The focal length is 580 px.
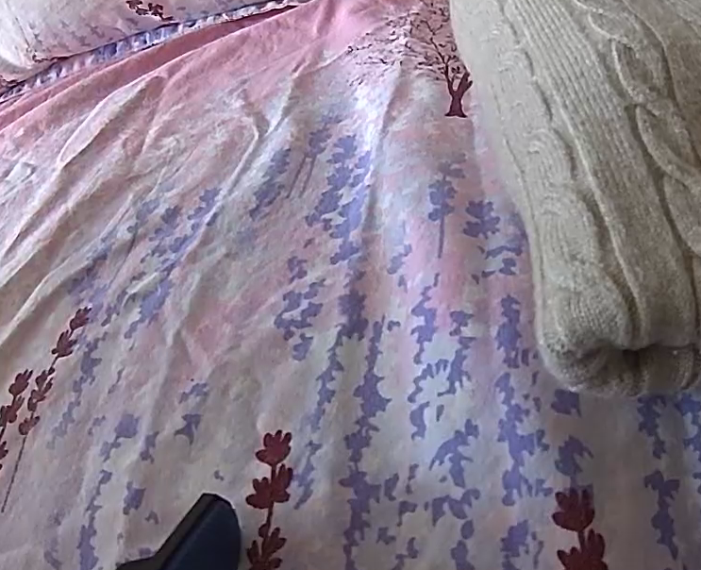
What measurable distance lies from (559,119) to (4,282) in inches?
7.76

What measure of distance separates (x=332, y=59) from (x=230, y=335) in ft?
0.530

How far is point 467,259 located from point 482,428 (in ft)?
0.160

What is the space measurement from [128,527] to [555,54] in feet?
0.507

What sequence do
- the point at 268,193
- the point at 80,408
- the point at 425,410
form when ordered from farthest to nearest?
the point at 268,193 → the point at 80,408 → the point at 425,410

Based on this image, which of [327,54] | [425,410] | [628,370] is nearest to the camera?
[628,370]

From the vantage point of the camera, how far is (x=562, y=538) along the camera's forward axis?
9.7 centimetres

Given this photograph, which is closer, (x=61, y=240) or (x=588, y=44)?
(x=588, y=44)

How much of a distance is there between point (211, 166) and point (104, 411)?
0.349ft

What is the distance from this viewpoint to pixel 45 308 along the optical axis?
0.184 m

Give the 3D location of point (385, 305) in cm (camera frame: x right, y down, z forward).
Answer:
(0.9, 0.5, 15.4)

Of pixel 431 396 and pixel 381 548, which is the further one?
pixel 431 396

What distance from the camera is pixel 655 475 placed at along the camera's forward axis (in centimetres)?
10.5

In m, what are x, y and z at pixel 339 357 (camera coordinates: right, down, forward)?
(-0.003, 0.018, 0.146)

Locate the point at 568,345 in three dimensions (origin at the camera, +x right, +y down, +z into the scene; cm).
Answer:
(3.9, 1.1, 9.8)

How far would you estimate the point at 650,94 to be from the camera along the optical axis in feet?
0.370

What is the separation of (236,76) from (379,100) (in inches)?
3.64

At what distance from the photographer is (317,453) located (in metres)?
0.128

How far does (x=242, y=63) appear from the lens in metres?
0.279

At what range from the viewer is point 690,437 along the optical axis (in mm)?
110

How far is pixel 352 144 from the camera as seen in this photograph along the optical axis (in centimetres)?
21.1

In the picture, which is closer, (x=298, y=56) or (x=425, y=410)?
(x=425, y=410)

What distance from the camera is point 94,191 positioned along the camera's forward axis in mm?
224
